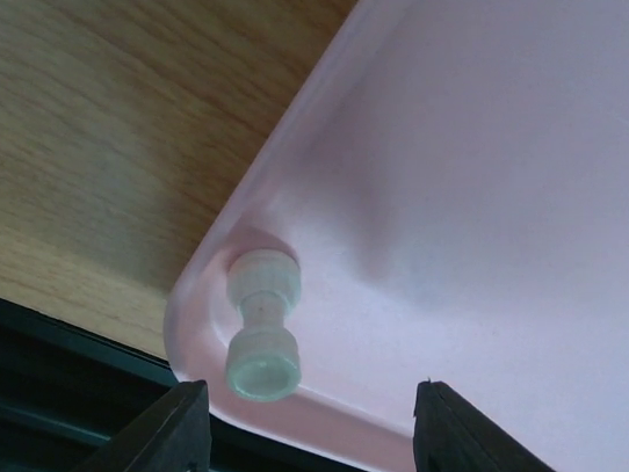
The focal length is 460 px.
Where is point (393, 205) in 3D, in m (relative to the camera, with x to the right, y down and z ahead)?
(0.017, -0.007, 0.100)

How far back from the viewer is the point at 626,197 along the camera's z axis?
4.10 inches

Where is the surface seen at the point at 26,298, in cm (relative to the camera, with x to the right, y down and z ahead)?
(-6.9, 1.5, 10.6)

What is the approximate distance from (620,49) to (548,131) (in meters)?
0.019

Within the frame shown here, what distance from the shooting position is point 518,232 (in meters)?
0.107

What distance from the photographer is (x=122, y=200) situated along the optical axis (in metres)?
0.096

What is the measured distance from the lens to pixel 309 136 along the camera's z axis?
9.0 cm

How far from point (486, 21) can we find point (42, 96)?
83mm

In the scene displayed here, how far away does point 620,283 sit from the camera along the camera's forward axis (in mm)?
117

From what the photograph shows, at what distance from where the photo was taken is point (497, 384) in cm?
13.4

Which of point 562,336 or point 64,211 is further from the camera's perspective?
point 562,336

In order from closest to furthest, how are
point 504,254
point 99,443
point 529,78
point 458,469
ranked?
point 458,469 < point 529,78 < point 504,254 < point 99,443

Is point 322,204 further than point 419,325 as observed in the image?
No

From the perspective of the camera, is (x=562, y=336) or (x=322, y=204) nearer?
(x=322, y=204)

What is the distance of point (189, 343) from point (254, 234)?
29 millimetres

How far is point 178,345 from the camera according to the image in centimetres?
9.9

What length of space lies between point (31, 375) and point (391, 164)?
11.1 centimetres

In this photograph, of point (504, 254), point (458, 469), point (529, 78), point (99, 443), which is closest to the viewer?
point (458, 469)

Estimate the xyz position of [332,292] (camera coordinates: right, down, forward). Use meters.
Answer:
(0.004, 0.014, 0.111)

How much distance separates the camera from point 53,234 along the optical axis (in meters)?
0.098

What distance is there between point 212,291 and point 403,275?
45mm

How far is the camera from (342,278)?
109 mm

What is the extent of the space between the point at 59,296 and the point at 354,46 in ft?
0.286
